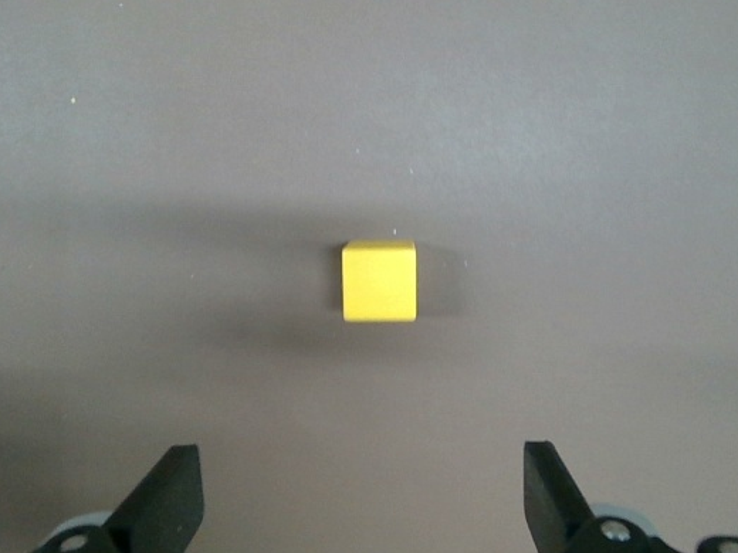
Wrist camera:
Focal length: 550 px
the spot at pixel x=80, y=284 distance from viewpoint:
43.7cm
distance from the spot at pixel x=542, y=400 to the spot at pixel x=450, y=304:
10.8cm
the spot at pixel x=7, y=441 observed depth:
46.6cm
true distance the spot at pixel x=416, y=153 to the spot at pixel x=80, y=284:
27.9cm
